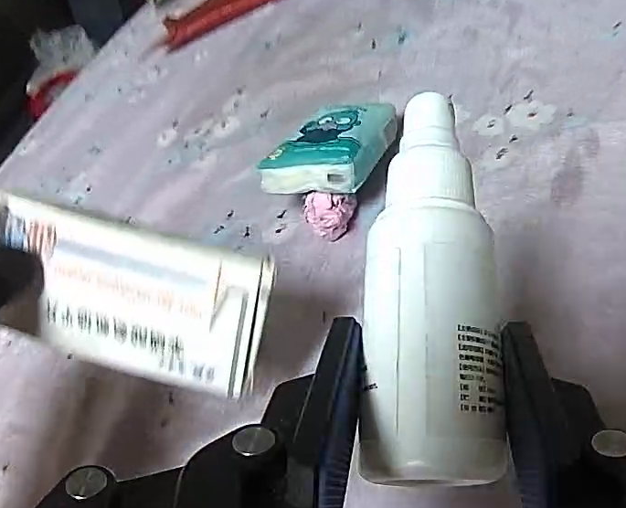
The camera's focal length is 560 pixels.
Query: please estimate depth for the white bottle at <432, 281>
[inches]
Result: 4.3 inches
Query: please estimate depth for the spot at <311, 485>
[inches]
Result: 3.0 inches
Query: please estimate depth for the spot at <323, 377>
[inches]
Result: 3.9 inches
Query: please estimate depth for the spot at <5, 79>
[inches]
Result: 49.6 inches
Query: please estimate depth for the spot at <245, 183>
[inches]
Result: 13.7 inches
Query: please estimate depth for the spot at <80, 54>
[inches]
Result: 49.1 inches
